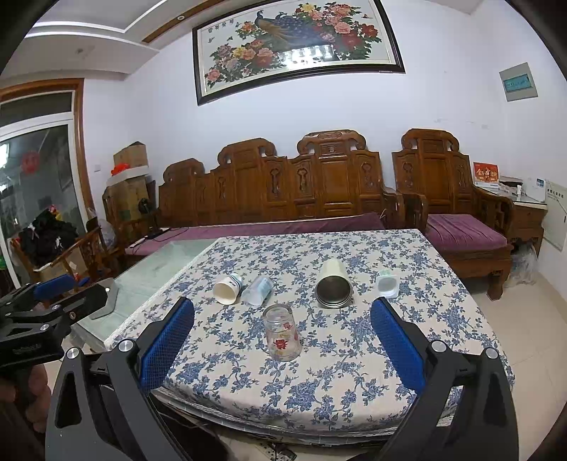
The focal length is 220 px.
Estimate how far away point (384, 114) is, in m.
1.33
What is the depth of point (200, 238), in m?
1.57
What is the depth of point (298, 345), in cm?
38.7
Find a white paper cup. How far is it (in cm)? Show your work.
Location: (227, 288)
Opposite edges: (220, 280), (237, 297)
Size in the image = √((237 − 220)² + (297 − 280)²) = 24 px
Real size ≈ 6.5 cm
Depth = focal length × real size / size in the image = 220 × 6.5 / 24 = 59.6 cm
